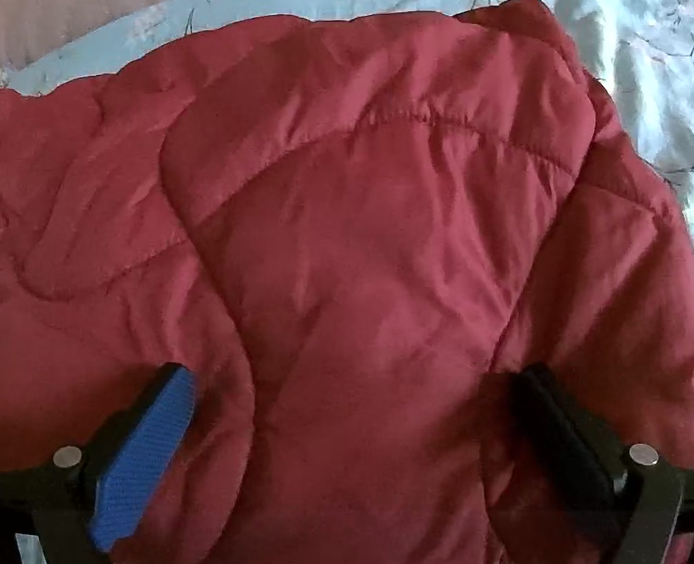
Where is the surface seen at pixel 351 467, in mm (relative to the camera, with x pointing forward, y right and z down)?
(96, 1, 44)

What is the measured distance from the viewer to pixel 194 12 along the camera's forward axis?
1.357ft

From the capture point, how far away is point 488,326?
111 mm

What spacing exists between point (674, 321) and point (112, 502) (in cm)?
14.2

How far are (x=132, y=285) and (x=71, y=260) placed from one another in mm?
36

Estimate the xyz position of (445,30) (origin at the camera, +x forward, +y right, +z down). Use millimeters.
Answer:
(174, 47, -119)

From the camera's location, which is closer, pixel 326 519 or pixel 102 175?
pixel 326 519

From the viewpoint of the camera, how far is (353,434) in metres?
0.10

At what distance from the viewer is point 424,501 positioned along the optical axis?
9.1cm

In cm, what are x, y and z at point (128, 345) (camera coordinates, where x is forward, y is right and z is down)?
(11.9, -6.7, 2.0)

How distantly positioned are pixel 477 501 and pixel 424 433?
22mm

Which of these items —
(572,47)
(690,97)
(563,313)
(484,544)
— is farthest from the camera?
(690,97)

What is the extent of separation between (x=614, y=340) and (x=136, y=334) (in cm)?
13.8

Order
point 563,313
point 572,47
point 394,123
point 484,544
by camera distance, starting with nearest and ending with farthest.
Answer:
point 484,544, point 563,313, point 394,123, point 572,47

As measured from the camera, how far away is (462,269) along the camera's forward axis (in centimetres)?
11.6

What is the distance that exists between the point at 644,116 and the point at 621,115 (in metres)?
0.02

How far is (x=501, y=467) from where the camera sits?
94mm

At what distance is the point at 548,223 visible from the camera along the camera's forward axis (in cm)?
12.4

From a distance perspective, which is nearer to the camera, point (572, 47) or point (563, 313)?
point (563, 313)

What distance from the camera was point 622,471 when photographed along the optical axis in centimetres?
6.5

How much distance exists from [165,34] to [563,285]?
503 mm

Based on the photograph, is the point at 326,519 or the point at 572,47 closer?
the point at 326,519

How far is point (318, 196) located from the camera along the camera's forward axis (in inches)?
5.11
